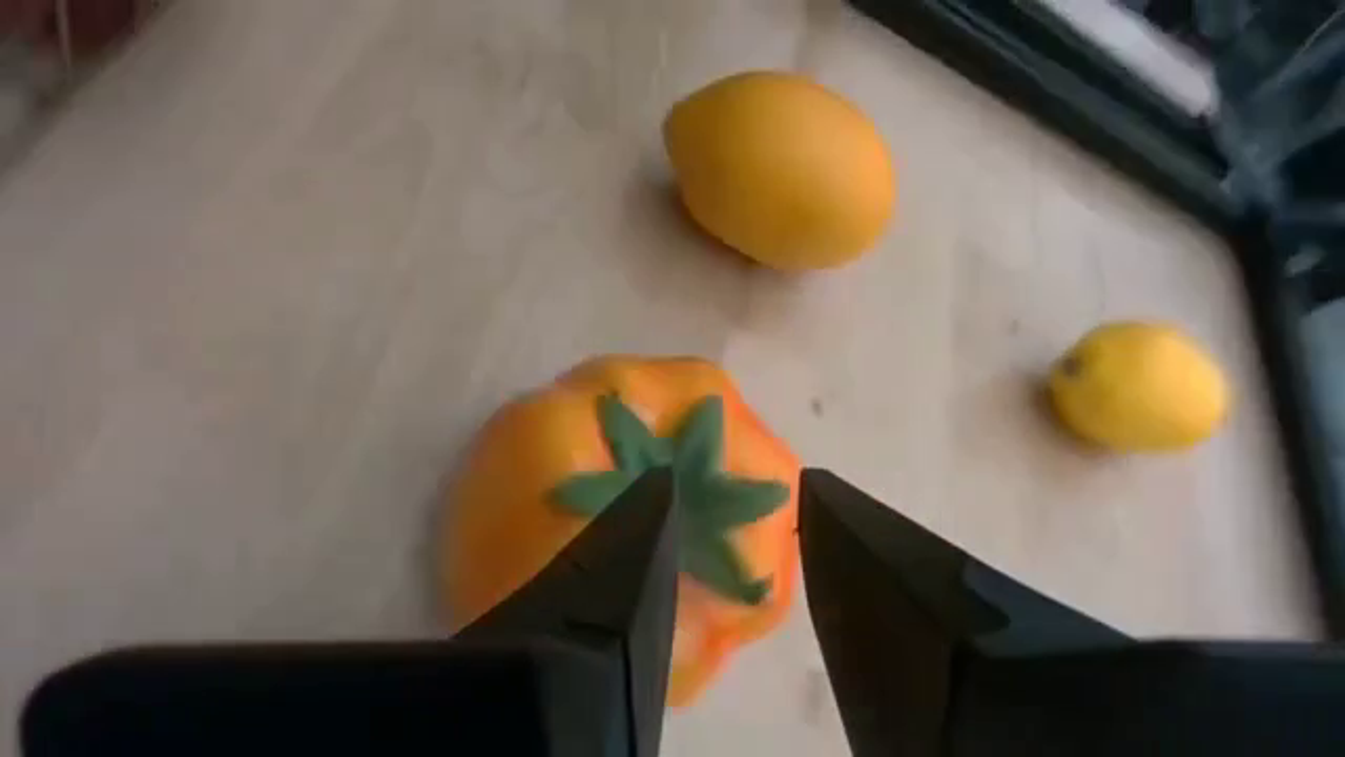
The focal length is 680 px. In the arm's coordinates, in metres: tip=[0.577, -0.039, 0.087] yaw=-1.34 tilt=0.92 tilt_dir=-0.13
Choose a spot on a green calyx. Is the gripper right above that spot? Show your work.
Green calyx: at (726, 501)
Going straight down, the gripper lands at: (701, 522)
Error right in the image ~ 0.004 m
Error up in the image ~ 0.005 m
Image right, in the arm's axes = (cos(yaw), sin(yaw)) = (cos(-1.34), sin(-1.34)) = (0.229, -0.973)
Image up, in the arm's axes = (-sin(yaw), cos(yaw)) = (0.973, 0.229)
Move = error right * image right + error up * image up = 0.004 * (0.229, -0.973) + 0.005 * (0.973, 0.229) = (0.006, -0.003) m
Target = tip + move = (0.577, -0.039) + (0.006, -0.003) = (0.583, -0.042) m
Length of the move = sqrt(0.006**2 + (-0.003)**2) = 0.007 m
Lined up (within 0.02 m)? 0.007 < 0.02, so yes
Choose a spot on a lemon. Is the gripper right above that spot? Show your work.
Lemon: at (1142, 398)
Going straight down, the gripper lands at: (701, 522)
Error right in the image ~ 0.196 m
Error up in the image ~ 0.076 m
Image right, in the arm's axes = (cos(yaw), sin(yaw)) = (cos(-1.34), sin(-1.34)) = (0.229, -0.973)
Image up, in the arm's axes = (-sin(yaw), cos(yaw)) = (0.973, 0.229)
Move = error right * image right + error up * image up = 0.196 * (0.229, -0.973) + 0.076 * (0.973, 0.229) = (0.119, -0.173) m
Target = tip + move = (0.577, -0.039) + (0.119, -0.173) = (0.696, -0.212) m
Length of the move = sqrt(0.119**2 + (-0.173)**2) = 0.210 m
Lined up (within 0.02 m)? 0.210 >= 0.02, so no
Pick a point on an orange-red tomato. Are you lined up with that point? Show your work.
Orange-red tomato: at (637, 413)
Going straight down, the gripper lands at: (701, 522)
Error right in the image ~ -0.010 m
Error up in the image ~ 0.023 m
Image right, in the arm's axes = (cos(yaw), sin(yaw)) = (cos(-1.34), sin(-1.34)) = (0.229, -0.973)
Image up, in the arm's axes = (-sin(yaw), cos(yaw)) = (0.973, 0.229)
Move = error right * image right + error up * image up = -0.010 * (0.229, -0.973) + 0.023 * (0.973, 0.229) = (0.020, 0.015) m
Target = tip + move = (0.577, -0.039) + (0.020, 0.015) = (0.597, -0.024) m
Length of the move = sqrt(0.020**2 + 0.015**2) = 0.025 m
Lined up (within 0.02 m)? 0.025 >= 0.02, so no
